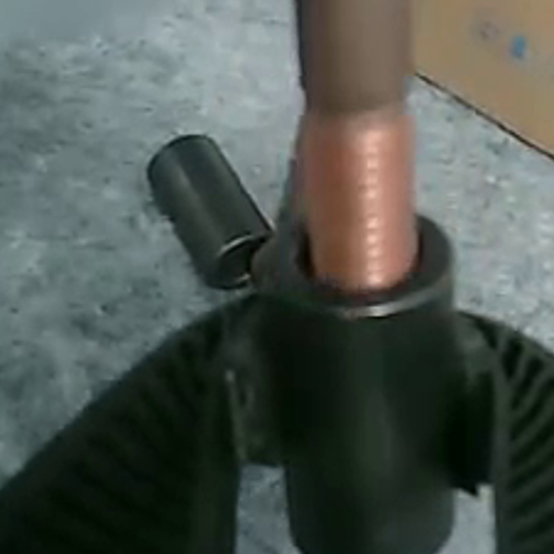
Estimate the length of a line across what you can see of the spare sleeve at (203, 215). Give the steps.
True span ≈ 1.8 cm
Edges: (175, 234), (245, 189)
Apparent span = √((245 − 175)² + (234 − 189)²) = 83 px
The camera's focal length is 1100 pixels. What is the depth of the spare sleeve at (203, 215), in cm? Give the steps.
Depth = focal length × true span ÷ apparent span = 1100 × 1.8 ÷ 83 = 23.9 cm
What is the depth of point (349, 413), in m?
0.11
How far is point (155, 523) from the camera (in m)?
0.09
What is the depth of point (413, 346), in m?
0.11
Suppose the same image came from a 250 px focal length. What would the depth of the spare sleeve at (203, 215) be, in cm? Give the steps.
Depth = focal length × true span ÷ apparent span = 250 × 1.8 ÷ 83 = 5.4 cm
